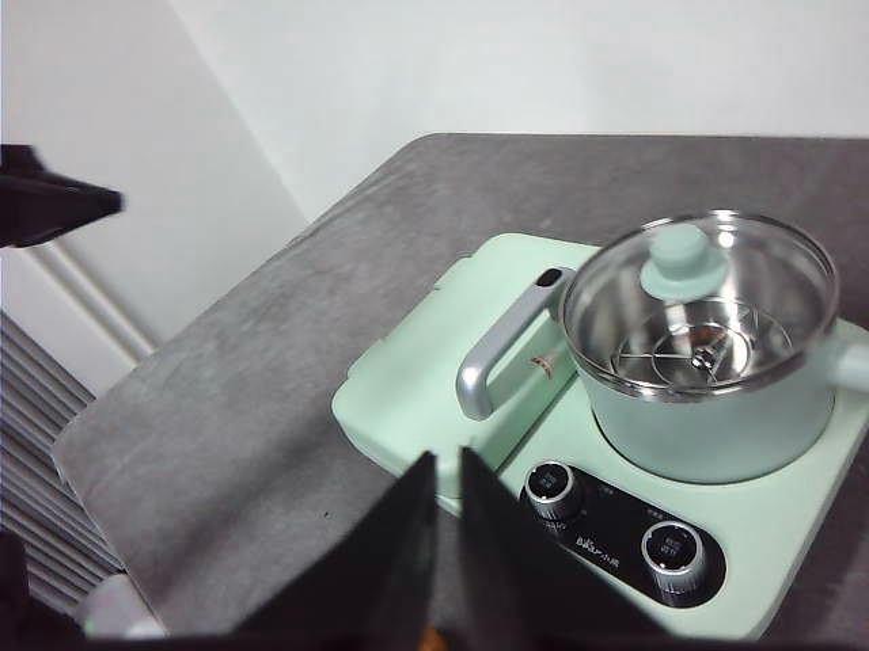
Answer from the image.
Operator: Please say if the lid near (x=708, y=304) is on the left or right of the tool.
Robot: Right
Operator: In gripper-forward terms, how far away is the lid near (x=708, y=304) from the tips, in inches?
Robot: 9.3 inches
